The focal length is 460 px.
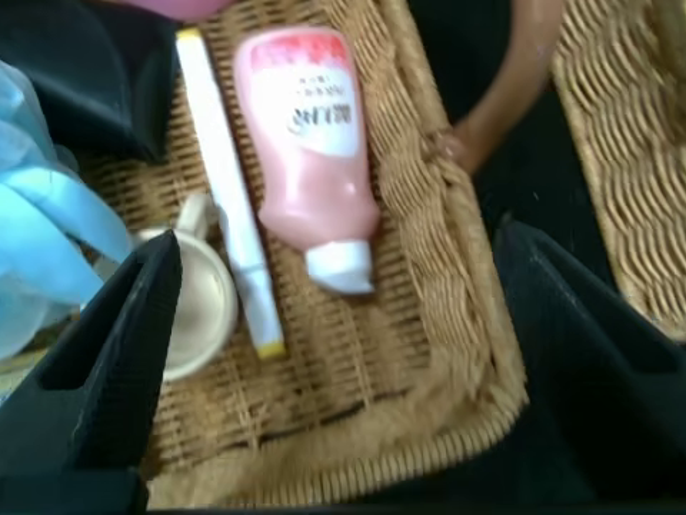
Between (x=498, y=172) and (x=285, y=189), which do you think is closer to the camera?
(x=285, y=189)

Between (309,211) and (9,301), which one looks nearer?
(9,301)

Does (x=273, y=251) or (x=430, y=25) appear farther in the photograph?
(x=430, y=25)

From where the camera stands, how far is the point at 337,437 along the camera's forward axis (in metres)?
0.18

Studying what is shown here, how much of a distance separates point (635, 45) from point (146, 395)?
0.758 ft

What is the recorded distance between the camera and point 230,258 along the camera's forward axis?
19.9 centimetres

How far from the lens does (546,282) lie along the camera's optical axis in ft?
0.34

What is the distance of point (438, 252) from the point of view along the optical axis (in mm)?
185

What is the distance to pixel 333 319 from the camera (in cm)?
21.3

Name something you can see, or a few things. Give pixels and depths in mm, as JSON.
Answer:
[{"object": "small cup", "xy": [195, 292], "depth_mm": 175}, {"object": "pink bottle", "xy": [306, 136], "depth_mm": 189}, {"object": "white pen", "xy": [226, 186], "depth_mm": 201}]

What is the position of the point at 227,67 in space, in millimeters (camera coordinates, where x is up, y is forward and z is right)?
(92, 220, -56)

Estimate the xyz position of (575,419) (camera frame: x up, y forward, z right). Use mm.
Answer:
(-32, 96, 46)

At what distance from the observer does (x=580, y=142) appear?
0.25m

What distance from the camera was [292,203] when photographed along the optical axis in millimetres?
189

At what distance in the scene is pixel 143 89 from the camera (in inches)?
7.51

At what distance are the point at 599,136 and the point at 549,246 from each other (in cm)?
15.7

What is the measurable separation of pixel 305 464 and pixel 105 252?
10.0 centimetres

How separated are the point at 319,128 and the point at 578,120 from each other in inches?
5.58
